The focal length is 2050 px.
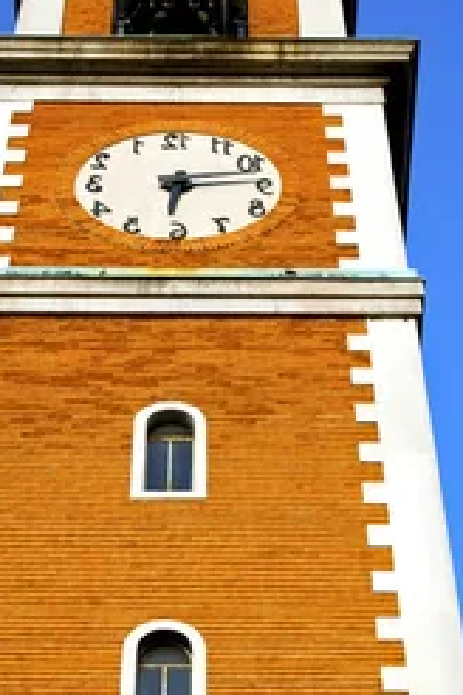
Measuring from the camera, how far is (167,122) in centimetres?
2256

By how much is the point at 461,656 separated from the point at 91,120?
29.8ft

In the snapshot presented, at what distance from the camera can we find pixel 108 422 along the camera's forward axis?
18.0 meters

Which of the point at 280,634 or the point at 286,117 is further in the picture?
the point at 286,117

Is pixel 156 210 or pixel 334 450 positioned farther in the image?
pixel 156 210

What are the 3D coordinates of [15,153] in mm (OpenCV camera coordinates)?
(-2308, -2066, 22005)

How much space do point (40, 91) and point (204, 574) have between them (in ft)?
27.8

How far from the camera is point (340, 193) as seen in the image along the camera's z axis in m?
21.4

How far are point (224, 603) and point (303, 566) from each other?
765mm

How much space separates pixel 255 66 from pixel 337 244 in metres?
3.61

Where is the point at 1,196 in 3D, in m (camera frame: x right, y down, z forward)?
(-2.38, -1.56, 21.27)

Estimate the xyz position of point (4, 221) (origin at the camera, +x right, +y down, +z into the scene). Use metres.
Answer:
(-2.31, -1.28, 20.89)

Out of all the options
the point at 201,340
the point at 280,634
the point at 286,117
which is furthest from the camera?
the point at 286,117

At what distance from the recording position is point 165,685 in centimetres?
1549

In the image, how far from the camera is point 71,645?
15.7m

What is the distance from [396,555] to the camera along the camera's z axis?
16.6 m

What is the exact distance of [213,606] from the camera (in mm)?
16047

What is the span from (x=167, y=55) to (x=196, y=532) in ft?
26.7

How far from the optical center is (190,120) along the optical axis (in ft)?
74.3

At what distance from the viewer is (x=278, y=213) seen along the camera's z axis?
21089 millimetres

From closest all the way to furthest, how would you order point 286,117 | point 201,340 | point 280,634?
point 280,634, point 201,340, point 286,117

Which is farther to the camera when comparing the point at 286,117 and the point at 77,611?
the point at 286,117

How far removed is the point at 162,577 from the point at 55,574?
85 centimetres
